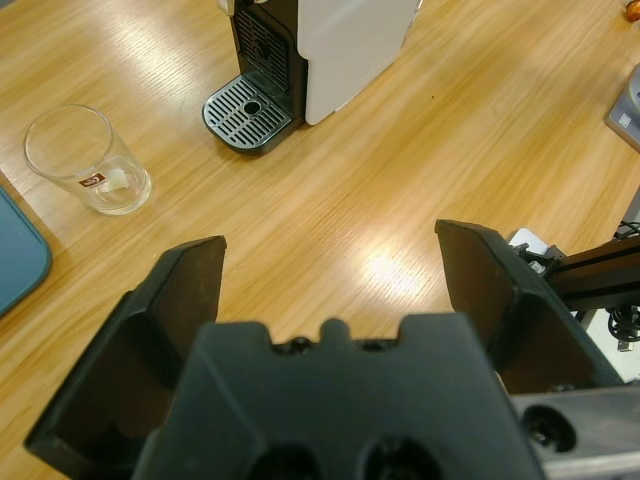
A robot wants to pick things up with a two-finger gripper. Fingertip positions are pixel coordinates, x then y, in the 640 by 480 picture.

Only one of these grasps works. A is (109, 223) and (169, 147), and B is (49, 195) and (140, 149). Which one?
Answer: B

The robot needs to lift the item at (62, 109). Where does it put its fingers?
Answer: [[44, 190], [125, 126]]

